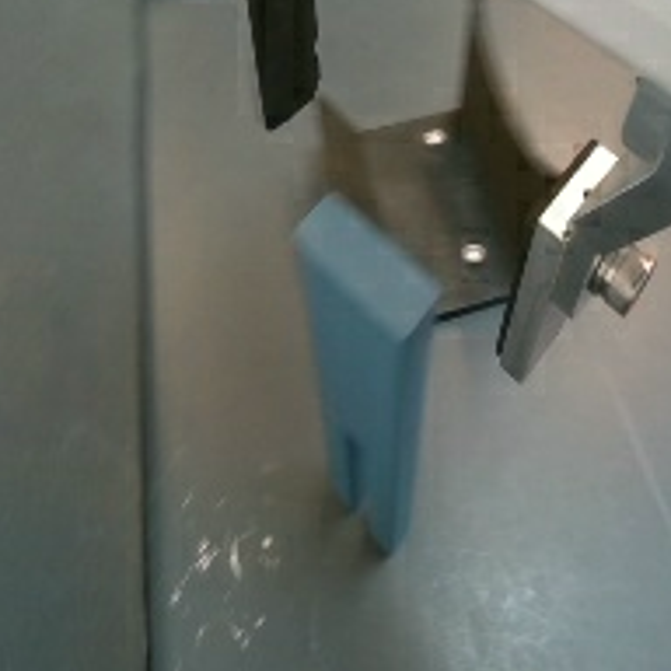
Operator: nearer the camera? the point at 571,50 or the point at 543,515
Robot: Should be the point at 543,515.
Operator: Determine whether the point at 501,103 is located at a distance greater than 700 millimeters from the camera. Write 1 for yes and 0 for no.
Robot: 0
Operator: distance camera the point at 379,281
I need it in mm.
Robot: Its depth is about 140 millimeters.
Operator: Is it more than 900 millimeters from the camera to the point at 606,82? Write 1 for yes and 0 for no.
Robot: 0
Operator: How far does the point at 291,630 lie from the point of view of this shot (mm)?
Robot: That's 251 millimeters.
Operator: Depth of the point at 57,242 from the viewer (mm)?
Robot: I'd say 296 millimeters.
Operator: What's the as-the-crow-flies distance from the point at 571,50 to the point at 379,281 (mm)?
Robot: Approximately 345 millimeters.
